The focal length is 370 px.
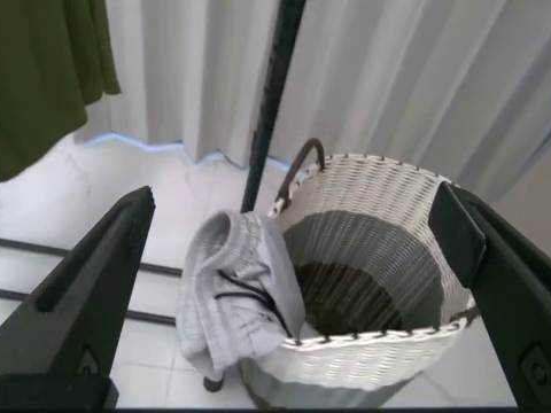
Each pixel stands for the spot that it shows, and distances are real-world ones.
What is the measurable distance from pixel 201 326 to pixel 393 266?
0.58 m

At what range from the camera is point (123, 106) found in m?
1.29

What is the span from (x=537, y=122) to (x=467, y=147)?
0.753ft

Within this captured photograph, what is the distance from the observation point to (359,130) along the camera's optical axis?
1317 mm

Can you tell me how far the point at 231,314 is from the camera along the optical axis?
1.372 feet

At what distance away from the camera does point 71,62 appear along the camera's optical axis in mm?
642

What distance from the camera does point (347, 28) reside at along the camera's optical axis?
109.9 cm

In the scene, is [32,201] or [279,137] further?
[279,137]

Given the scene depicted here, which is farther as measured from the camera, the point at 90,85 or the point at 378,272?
the point at 378,272

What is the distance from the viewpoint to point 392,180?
763mm

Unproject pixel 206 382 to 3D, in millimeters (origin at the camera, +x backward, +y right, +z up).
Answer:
(-773, -145, -369)

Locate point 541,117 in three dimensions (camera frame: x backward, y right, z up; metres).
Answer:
(-1.286, 0.909, 0.304)

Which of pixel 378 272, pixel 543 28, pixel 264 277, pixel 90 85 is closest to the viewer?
pixel 264 277

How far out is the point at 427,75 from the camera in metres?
1.17

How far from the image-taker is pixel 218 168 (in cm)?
134.8

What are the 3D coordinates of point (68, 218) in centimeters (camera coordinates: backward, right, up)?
(-103.8, -58.9, -3.4)

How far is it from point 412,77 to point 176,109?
790 mm

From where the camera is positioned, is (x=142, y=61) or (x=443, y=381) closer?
(x=443, y=381)

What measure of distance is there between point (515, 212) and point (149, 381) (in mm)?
1175

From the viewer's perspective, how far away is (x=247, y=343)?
0.41m

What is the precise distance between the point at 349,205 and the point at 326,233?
0.08 metres

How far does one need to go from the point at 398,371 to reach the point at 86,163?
1141 millimetres

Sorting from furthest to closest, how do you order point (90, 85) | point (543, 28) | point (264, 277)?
1. point (543, 28)
2. point (90, 85)
3. point (264, 277)
